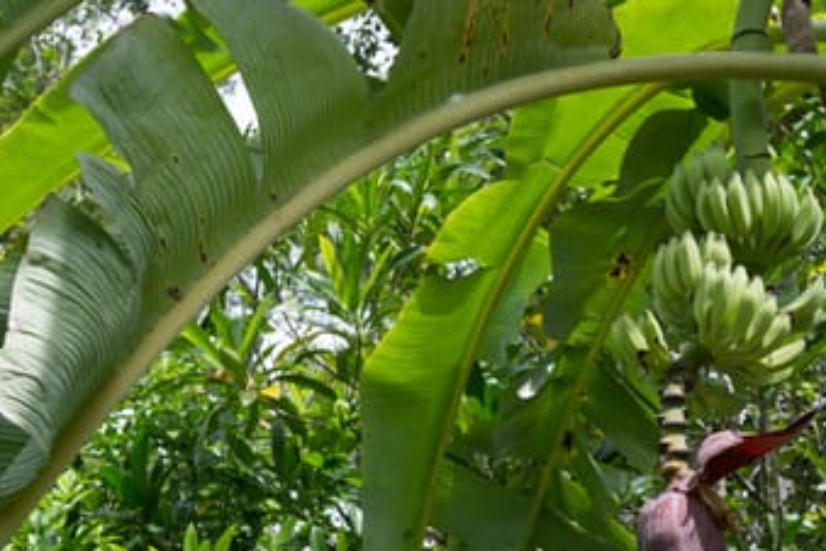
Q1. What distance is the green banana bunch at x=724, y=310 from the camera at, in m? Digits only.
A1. 2.748

